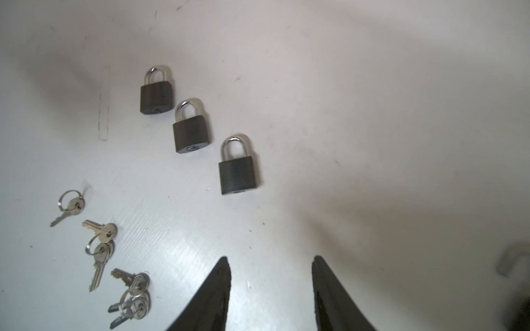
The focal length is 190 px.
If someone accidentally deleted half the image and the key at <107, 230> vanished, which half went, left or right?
Left.

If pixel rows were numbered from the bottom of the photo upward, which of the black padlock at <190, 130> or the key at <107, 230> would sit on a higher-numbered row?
The black padlock.

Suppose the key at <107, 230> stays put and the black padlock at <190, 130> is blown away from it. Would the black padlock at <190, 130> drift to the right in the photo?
Yes.

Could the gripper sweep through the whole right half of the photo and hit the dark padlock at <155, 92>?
No.

